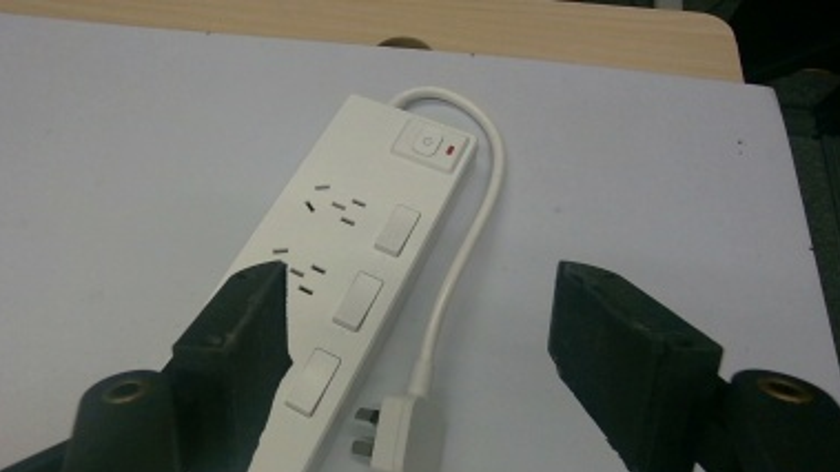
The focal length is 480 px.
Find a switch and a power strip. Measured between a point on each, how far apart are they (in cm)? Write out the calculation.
Switch: at (364, 286), depth ≈ 24.0 cm
Power strip: at (349, 224), depth ≈ 25.6 cm
Offset across the image ≈ 3.3 cm
Depth offset = 25.6 - 24.0 = 1.6 cm
Total distance = sqrt(offset across the image^2 + depth offset^2) = sqrt(3.3^2 + 1.6^2) = 3.7 cm
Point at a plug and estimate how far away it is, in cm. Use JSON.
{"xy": [402, 450], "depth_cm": 19.5}
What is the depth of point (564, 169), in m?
0.291
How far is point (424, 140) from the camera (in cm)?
27.4
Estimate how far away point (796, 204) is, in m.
0.272
